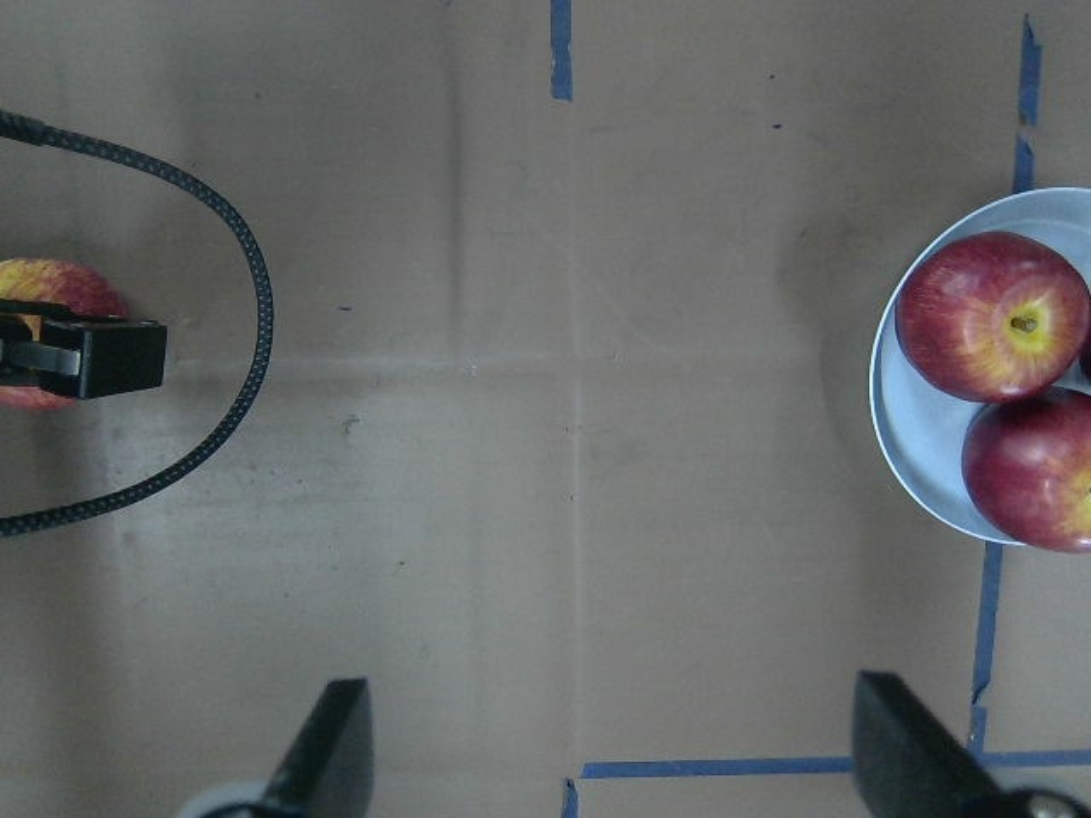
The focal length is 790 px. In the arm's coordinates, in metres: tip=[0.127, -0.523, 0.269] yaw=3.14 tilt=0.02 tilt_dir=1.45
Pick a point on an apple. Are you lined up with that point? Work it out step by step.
Apple: at (994, 311)
Going straight down, the gripper lands at: (574, 463)
Gap right in the image ≈ 0.182 m
Gap up in the image ≈ 0.077 m
Image right, in the arm's axes = (cos(yaw), sin(yaw)) = (cos(3.14), sin(3.14)) = (-1.000, 0.002)
Image up, in the arm's axes = (-sin(yaw), cos(yaw)) = (-0.002, -1.000)
Move = gap right · image right + gap up · image up = 0.182 · (-1.000, 0.002) + 0.077 · (-0.002, -1.000) = (-0.182, -0.077) m
New position = tip + move = (0.127, -0.523) + (-0.182, -0.077) = (-0.055, -0.600) m
Length of the move = √((-0.182)² + (-0.077)²) = 0.198 m
Lined up (within 0.02 m)? 0.198 ≥ 0.02, so no
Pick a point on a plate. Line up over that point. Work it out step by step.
Plate: at (917, 418)
Going straight down, the gripper lands at: (574, 463)
Gap right in the image ≈ 0.180 m
Gap up in the image ≈ 0.022 m
Image right, in the arm's axes = (cos(yaw), sin(yaw)) = (cos(3.14), sin(3.14)) = (-1.000, 0.002)
Image up, in the arm's axes = (-sin(yaw), cos(yaw)) = (-0.002, -1.000)
Move = gap right · image right + gap up · image up = 0.180 · (-1.000, 0.002) + 0.022 · (-0.002, -1.000) = (-0.180, -0.022) m
New position = tip + move = (0.127, -0.523) + (-0.180, -0.022) = (-0.053, -0.545) m
Length of the move = √((-0.180)² + (-0.022)²) = 0.181 m
Lined up before moving (within 0.02 m)? 0.181 ≥ 0.02, so no
